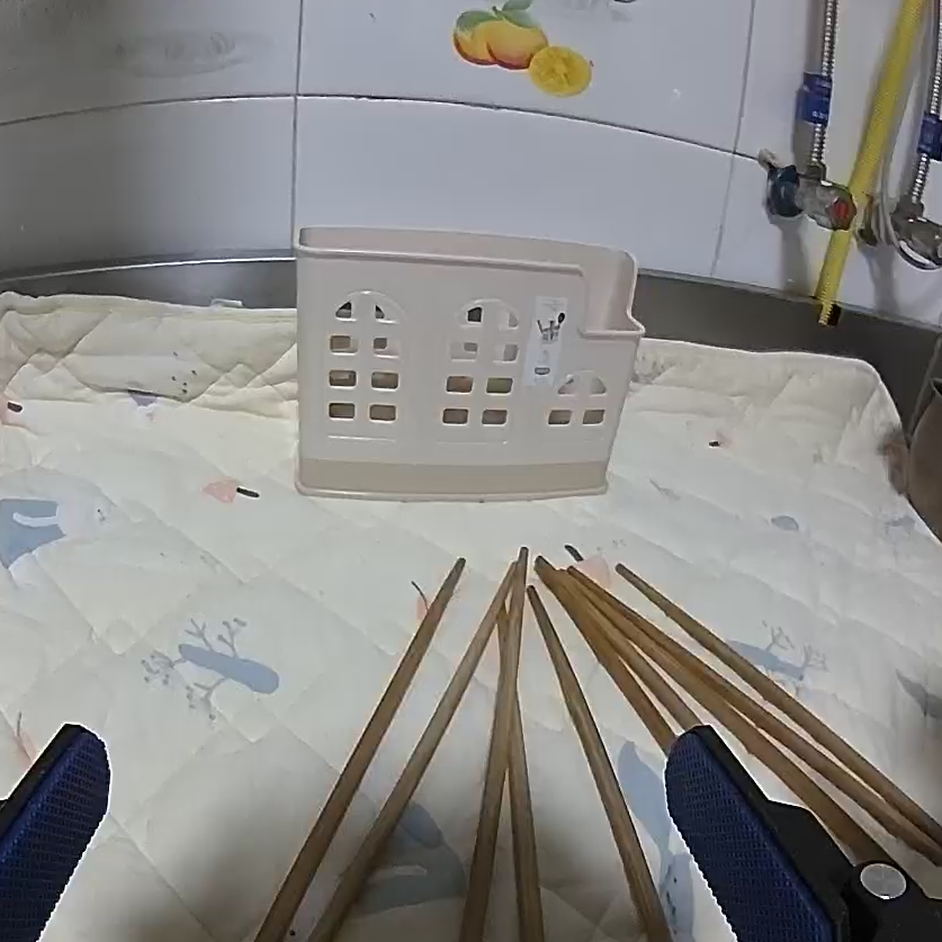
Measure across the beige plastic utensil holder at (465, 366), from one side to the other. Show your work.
Real size ≈ 15.6 cm
Edges: (469, 233), (469, 498)
Size in pixels = 498 - 233 = 265 px
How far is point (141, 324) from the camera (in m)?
0.400
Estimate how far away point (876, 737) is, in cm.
25.8
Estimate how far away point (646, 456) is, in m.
0.462
